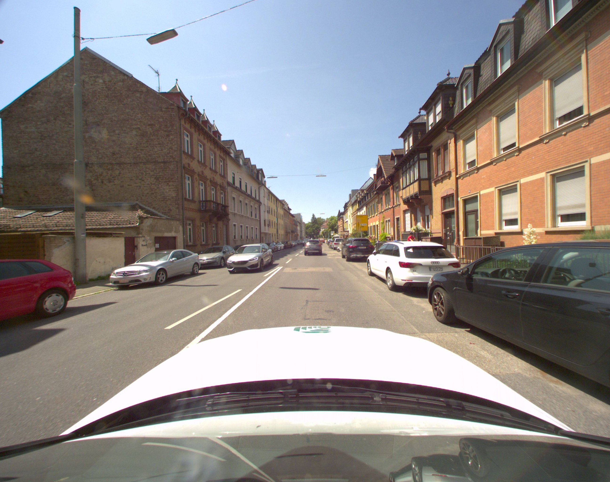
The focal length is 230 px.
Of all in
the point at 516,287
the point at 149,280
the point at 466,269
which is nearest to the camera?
the point at 516,287

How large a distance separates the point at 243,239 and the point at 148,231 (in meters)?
17.2

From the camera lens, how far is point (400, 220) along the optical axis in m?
23.5

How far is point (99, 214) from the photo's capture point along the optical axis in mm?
16203

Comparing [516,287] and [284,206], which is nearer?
[516,287]

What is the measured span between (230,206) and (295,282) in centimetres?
2159

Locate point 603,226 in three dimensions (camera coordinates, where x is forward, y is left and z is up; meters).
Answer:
(6.26, -8.06, 0.35)

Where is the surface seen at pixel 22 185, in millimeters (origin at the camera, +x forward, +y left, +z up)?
(17530, 22064, 4133)

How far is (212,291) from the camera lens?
7645 mm

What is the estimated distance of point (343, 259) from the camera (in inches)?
683

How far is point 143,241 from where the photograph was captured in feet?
45.1

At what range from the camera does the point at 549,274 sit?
2579 millimetres

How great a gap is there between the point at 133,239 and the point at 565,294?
1693cm

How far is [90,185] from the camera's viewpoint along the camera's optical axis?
57.2 feet

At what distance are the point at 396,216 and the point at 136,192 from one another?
23.7 m

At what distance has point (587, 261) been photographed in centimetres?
248

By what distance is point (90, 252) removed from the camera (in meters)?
10.5

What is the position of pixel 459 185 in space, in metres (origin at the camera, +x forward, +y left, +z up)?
(13.13, -8.67, 3.08)

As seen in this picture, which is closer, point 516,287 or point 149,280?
point 516,287

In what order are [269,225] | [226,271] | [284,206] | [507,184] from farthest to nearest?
[284,206] > [269,225] > [226,271] > [507,184]

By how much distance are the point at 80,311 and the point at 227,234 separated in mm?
20525

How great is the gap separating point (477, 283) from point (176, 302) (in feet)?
22.7
